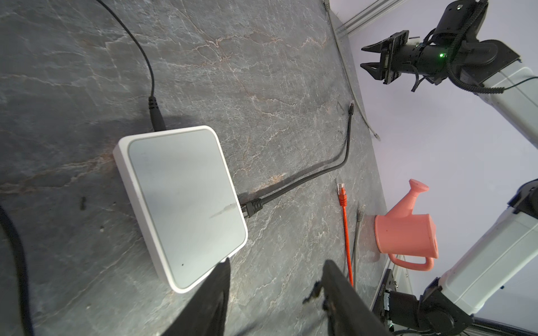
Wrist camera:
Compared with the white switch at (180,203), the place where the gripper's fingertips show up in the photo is lower.
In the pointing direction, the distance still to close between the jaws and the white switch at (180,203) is 4.9 centimetres.
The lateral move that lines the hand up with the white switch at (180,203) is 6.4 centimetres to the left.
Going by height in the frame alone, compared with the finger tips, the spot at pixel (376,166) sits higher.
